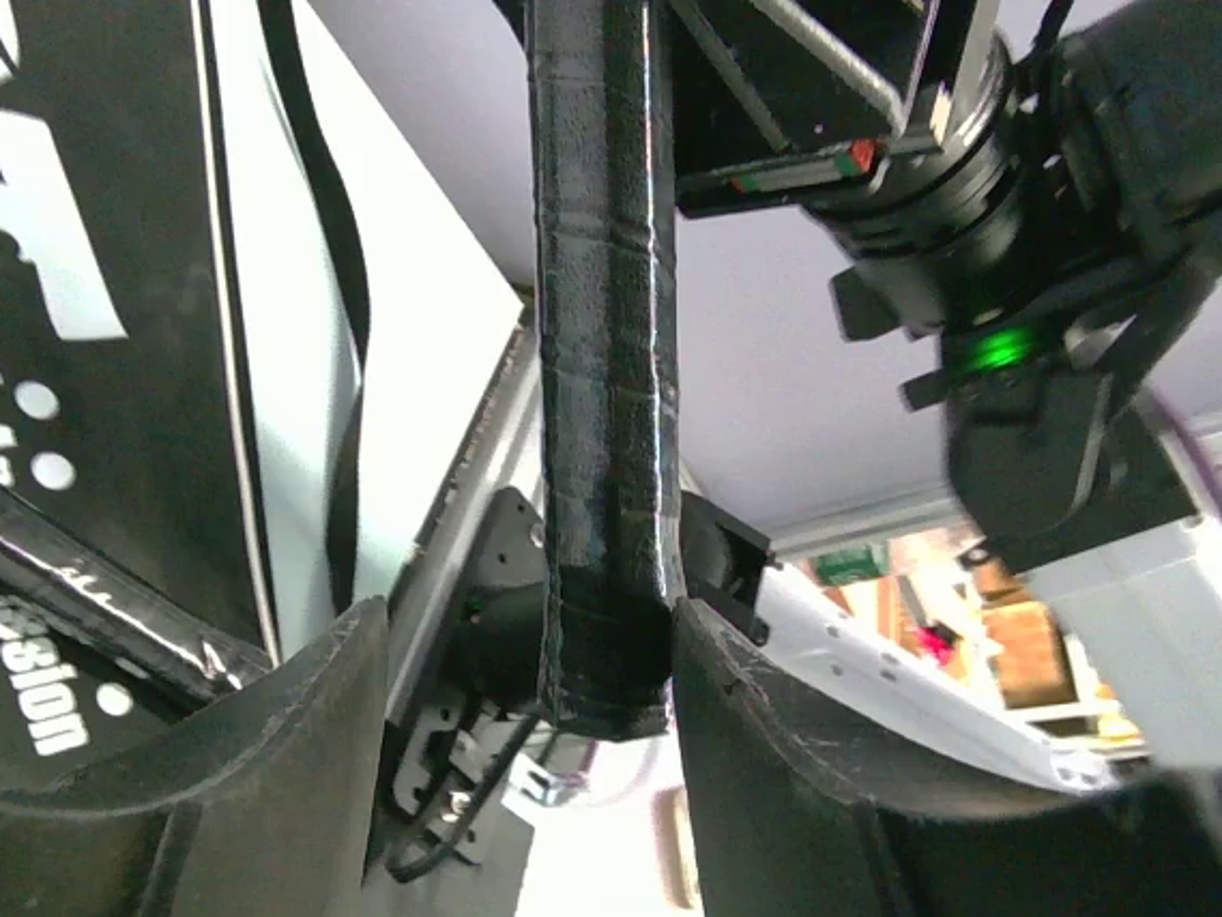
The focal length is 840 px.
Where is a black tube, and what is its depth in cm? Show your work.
Pixel: (600, 54)
Edges: (543, 370), (674, 367)
Apparent span = √((674 − 543)² + (370 − 367)²) = 131 px
Actual span ≈ 2.2 cm
Depth = focal length × actual span ÷ apparent span = 840 × 2.2 ÷ 131 = 14.1 cm
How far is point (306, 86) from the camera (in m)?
0.434
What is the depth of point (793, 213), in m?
0.555
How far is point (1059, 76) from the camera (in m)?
0.212
